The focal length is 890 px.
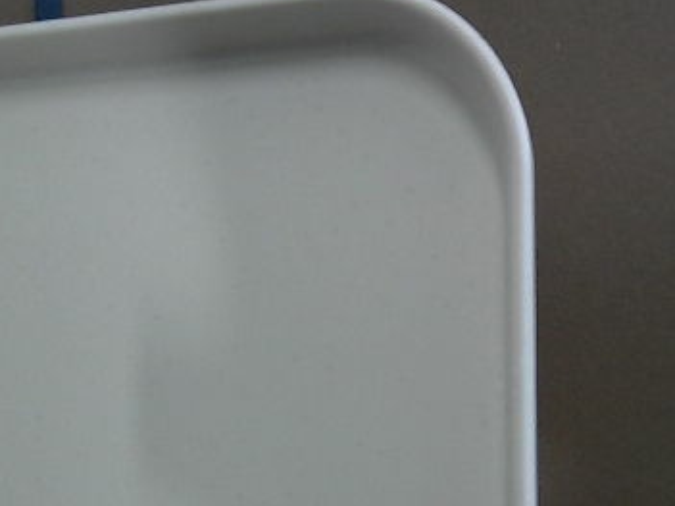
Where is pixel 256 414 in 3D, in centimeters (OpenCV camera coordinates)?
(-1.8, 3.8, 21.2)

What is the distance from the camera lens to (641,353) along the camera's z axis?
20.6 centimetres

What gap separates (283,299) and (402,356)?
3.1 cm

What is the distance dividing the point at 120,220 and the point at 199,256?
0.078ft

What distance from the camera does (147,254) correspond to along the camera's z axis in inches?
8.83

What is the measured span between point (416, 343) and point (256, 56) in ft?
0.27

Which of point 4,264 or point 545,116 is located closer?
point 545,116

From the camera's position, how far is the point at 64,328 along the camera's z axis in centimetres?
23.1

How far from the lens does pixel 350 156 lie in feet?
0.70

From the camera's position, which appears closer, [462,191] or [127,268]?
[462,191]

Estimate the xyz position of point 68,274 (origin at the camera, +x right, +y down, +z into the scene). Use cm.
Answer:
(-6.6, 0.5, 23.1)

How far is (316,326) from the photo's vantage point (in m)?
0.21

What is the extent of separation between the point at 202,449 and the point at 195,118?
3.16 inches

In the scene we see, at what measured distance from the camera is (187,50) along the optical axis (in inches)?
8.96

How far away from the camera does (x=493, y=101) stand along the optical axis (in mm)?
204

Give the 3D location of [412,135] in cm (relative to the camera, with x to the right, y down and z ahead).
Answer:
(1.8, -2.8, 21.0)

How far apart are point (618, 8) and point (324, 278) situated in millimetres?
96

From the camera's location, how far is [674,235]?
0.20 meters

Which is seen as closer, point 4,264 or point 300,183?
point 300,183

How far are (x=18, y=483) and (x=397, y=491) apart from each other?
97mm

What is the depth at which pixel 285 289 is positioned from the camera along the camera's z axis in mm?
212
